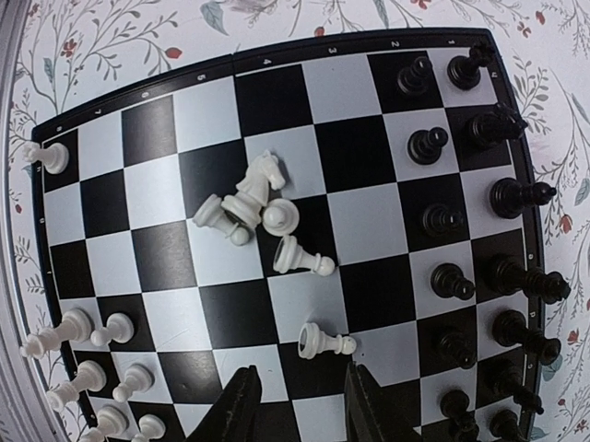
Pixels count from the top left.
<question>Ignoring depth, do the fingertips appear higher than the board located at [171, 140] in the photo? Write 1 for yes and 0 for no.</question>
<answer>0</answer>
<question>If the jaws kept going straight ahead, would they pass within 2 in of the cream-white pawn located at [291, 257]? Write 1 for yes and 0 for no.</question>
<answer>1</answer>
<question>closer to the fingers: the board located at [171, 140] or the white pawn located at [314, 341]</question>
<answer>the white pawn</answer>
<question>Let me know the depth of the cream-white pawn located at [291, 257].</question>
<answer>5 in</answer>
